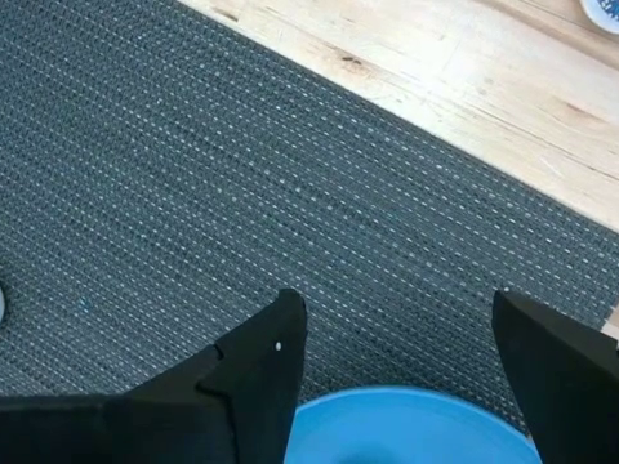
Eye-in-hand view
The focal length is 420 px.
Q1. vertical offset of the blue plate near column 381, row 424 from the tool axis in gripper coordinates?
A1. Down by 4.9 in.

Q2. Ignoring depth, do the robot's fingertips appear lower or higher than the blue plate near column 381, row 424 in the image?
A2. Higher.

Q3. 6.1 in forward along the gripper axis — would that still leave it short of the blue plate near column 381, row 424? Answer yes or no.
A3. No.

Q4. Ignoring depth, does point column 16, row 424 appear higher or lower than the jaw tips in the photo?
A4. Lower.

